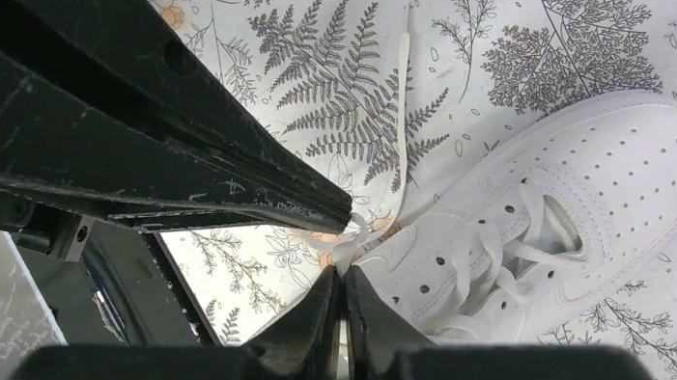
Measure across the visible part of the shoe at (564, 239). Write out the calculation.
Actual size ≈ 9.0 cm
Opposite edges: (493, 152), (609, 294)
Size in pixels = √((609 − 493)² + (294 − 152)²) = 183 px
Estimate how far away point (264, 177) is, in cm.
12.7
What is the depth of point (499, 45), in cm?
24.6
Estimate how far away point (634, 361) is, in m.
0.034
